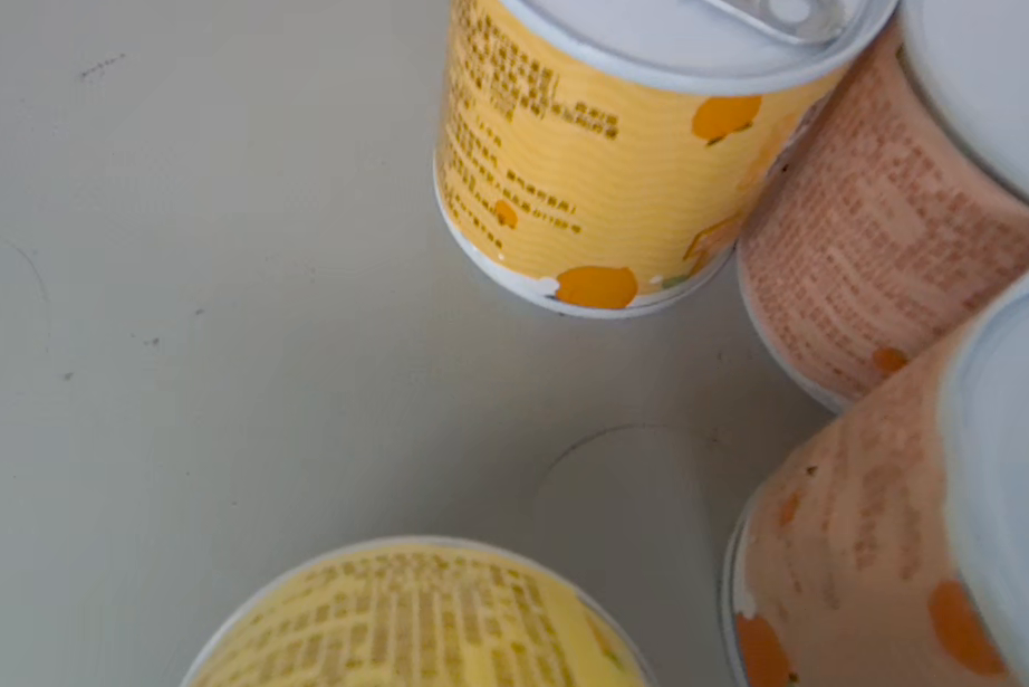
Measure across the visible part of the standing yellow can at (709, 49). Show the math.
Real size ≈ 6.5 cm
Edges: (448, 29), (855, 61)
Size in pixels = √((855 - 448)² + (61 - 29)²) = 408 px
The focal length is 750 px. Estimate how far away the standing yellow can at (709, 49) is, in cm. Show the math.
Depth = focal length × real size / size in pixels = 750 × 6.5 / 408 = 11.9 cm
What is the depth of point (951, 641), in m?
0.086
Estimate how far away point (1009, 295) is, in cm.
9.6
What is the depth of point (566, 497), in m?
0.146
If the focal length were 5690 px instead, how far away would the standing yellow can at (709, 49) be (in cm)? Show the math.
Depth = focal length × real size / size in pixels = 5690 × 6.5 / 408 = 90.6 cm
